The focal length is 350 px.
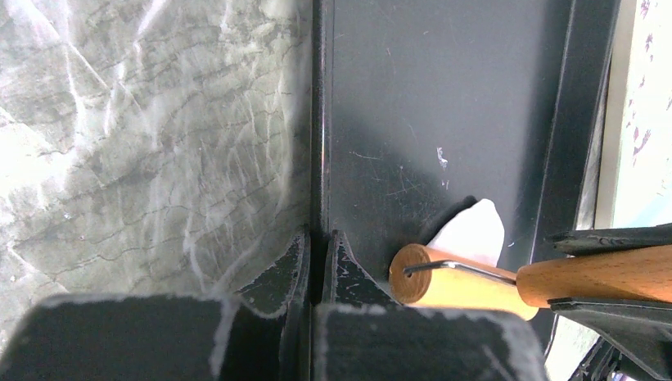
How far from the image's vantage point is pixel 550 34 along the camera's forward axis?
0.239 m

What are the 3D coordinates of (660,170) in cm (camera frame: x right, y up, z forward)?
(43.5, 2.7, 46.5)

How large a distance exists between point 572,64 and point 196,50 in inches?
10.34

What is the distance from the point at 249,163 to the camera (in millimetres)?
135

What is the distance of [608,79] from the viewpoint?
1.020 ft

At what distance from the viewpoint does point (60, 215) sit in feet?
0.340

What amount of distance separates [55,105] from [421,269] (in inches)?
5.94

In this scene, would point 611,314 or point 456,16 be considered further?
point 456,16

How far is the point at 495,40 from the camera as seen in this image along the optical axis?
20.5 cm

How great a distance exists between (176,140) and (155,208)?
0.94 inches

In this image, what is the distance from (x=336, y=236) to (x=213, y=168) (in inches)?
1.99

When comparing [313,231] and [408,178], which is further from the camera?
[408,178]

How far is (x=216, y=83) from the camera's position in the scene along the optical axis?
0.122 m

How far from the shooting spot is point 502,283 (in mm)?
177

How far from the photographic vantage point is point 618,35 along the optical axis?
0.958 feet

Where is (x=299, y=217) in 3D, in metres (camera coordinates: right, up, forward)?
(-0.016, -0.012, 0.153)

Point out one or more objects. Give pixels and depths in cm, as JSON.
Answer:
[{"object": "roller", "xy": [460, 284], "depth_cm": 17.2}, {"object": "black tray", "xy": [452, 94], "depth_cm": 19.3}]

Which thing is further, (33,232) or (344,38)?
(344,38)
